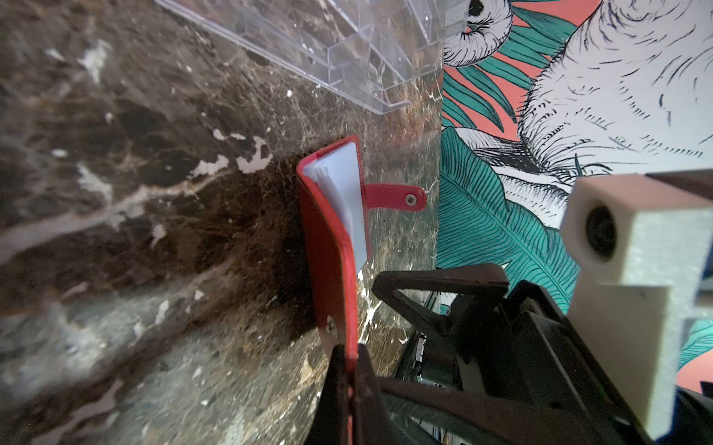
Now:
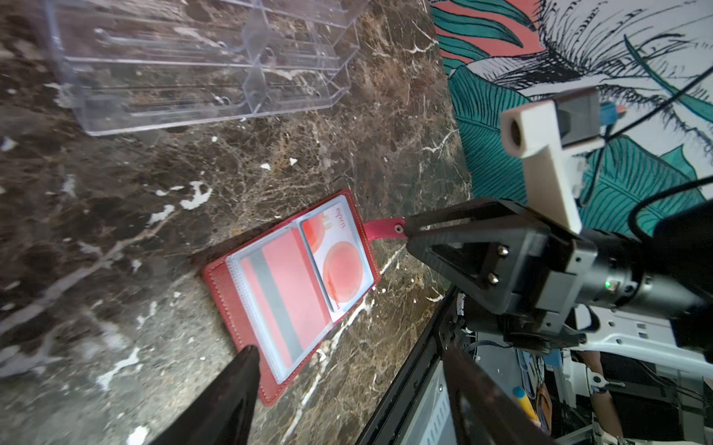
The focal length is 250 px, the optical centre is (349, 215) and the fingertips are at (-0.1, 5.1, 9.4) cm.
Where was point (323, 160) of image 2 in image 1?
[364, 167]
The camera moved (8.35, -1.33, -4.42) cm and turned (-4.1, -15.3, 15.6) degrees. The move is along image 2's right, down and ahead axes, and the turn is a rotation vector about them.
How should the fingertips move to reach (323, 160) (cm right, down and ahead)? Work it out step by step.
Match in image 1: (364, 167)
Lens distortion: small
Corrected for the turn = (364, 167) rotated by (4.1, 15.3, -15.6) degrees = (416, 134)
Shift in x = 416 - 323 = 93 px
Pixels from centre = 416 - 349 = 67 px
Depth = (focal length × move right - pixels from centre × move ahead) / shift = (250 × 8.35 - 67 × (-4.42)) / 93 = (2087.5 - (-296.14)) / 93 = 2383.64 / 93 = 25.6 cm
Right of the camera ≈ -2.6 cm
Down from the camera ≈ -5.3 cm
From the fingertips = (right, down, depth) - fingertips = (-2.6, -5.3, 25.6) - (-0.1, 5.1, 9.4) = (-2.5, -10.4, 16.2) cm
Between the fingers? no
